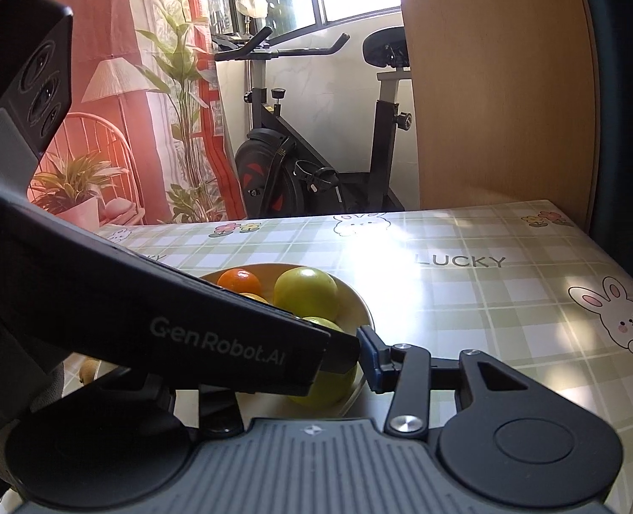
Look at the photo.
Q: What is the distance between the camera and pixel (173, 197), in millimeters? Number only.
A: 953
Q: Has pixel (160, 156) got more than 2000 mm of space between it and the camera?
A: no
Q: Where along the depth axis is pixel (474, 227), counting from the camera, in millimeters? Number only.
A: 337
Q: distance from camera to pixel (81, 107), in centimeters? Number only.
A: 58.6
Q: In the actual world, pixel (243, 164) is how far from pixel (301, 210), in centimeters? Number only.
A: 35.2
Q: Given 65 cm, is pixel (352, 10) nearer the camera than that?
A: no
